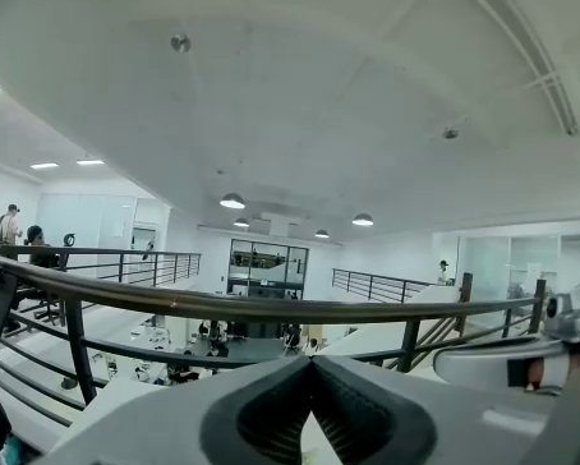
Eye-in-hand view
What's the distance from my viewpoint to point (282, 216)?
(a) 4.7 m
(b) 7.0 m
(b) 7.0 m
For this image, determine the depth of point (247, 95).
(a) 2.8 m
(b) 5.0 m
(a) 2.8 m
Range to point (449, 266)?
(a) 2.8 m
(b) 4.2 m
(b) 4.2 m
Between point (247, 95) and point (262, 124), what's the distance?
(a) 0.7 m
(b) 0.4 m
(a) 0.7 m
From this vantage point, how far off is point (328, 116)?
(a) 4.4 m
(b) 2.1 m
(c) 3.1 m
(c) 3.1 m
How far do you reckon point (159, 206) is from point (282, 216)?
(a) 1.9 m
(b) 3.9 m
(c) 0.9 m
(b) 3.9 m
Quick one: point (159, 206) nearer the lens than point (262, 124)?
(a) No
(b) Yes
(a) No
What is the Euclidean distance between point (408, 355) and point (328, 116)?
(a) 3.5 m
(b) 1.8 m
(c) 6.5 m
(a) 3.5 m
